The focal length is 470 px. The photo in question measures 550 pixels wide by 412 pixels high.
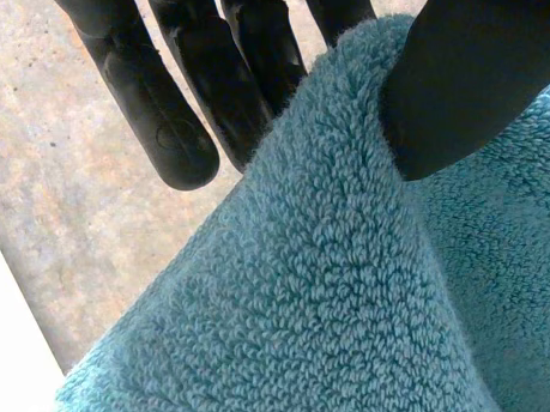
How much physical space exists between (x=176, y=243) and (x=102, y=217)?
0.11 metres

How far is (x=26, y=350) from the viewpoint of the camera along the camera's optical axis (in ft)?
2.07

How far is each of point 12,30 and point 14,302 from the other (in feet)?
1.24

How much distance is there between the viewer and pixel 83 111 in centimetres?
68.4

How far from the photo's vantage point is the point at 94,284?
2.254 feet

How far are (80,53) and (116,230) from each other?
0.852 ft

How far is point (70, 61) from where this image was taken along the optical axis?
68.3cm

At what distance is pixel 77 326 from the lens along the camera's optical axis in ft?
2.25

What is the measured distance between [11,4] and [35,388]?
0.52 m

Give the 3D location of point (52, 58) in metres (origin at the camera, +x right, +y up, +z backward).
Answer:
(-0.316, 0.212, -0.682)

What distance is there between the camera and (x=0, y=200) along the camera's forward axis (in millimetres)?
682

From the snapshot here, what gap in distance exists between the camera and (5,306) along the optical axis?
2.083 ft

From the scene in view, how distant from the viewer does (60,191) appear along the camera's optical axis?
2.245 ft

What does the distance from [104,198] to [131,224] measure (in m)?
0.05

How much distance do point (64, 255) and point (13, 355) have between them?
140 mm

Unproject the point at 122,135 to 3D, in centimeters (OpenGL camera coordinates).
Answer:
(-21.6, 10.1, -68.6)

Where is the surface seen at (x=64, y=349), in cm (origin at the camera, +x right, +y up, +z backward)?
(-29.1, -19.8, -68.5)

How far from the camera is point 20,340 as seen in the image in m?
0.63
